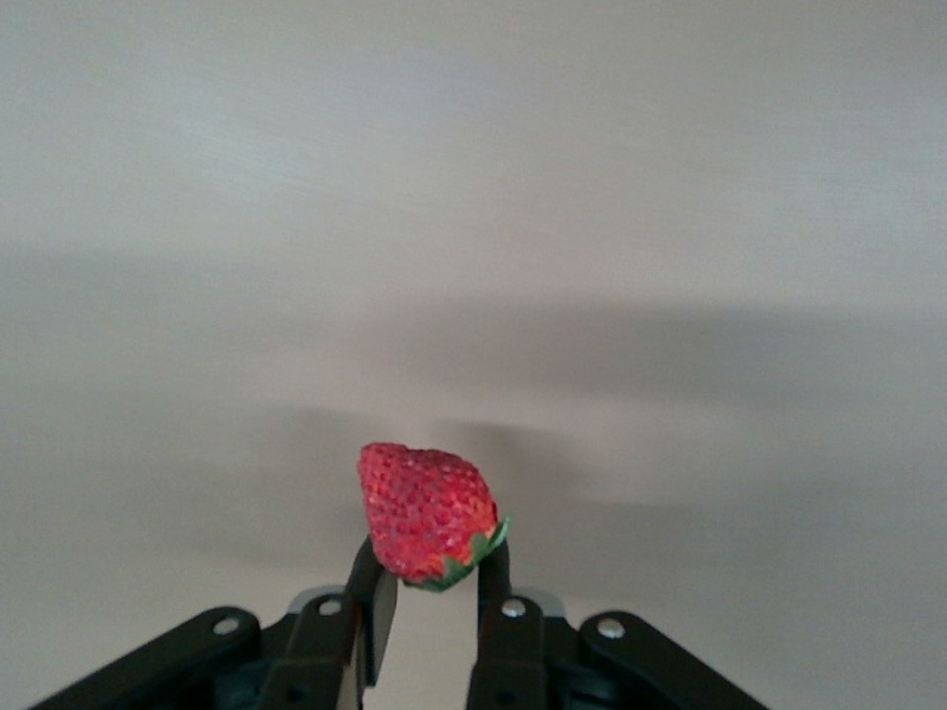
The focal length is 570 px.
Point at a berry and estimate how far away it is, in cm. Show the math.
Pixel: (426, 509)
Edges: (420, 448), (445, 588)
Size in pixels = sqrt((445 - 420)^2 + (588 - 448)^2) = 142 px
True size: about 3.5 cm
Distance = focal length * true size / size in pixels = 570 * 3.5 / 142 = 14.0 cm
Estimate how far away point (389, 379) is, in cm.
19.1
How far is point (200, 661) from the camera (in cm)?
10.0
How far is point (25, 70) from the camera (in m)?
0.173
